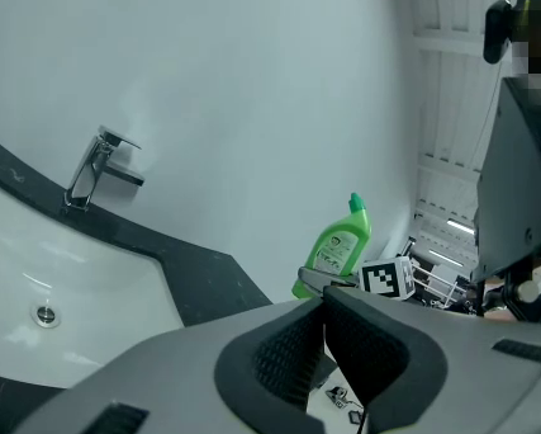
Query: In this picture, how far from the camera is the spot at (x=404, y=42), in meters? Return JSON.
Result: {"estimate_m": 0.78}
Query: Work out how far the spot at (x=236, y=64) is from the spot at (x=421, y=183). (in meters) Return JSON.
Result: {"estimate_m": 3.60}
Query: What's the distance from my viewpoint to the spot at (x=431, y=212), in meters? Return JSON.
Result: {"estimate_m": 3.06}
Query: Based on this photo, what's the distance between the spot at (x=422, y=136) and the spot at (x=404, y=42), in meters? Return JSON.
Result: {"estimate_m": 1.51}
